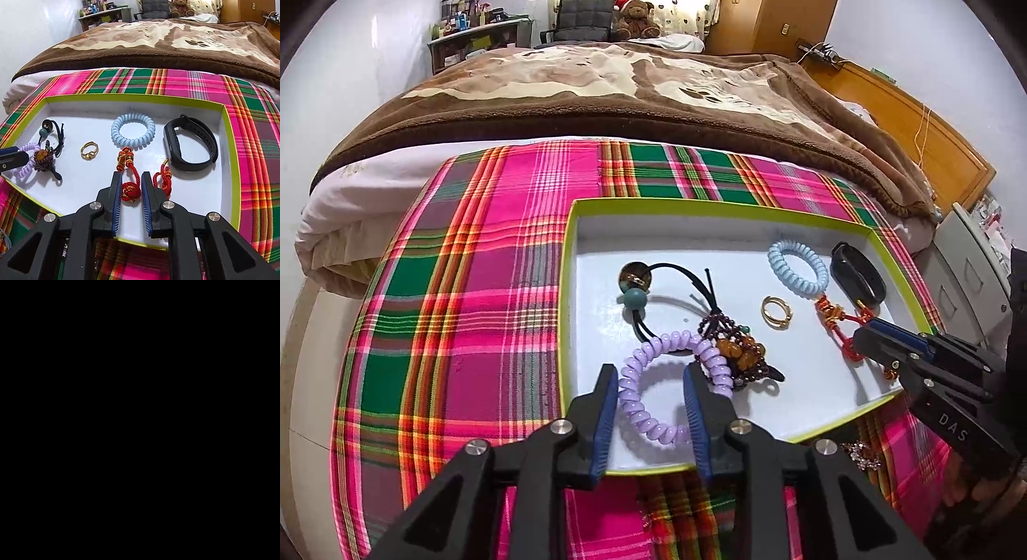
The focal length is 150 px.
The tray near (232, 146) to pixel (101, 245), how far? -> roughly 14.7 centimeters
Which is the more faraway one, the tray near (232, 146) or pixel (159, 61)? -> pixel (159, 61)
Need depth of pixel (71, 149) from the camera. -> roughly 17.2 centimeters
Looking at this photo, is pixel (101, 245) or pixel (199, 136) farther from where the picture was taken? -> pixel (199, 136)
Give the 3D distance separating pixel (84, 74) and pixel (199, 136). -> roughly 29.1 centimeters
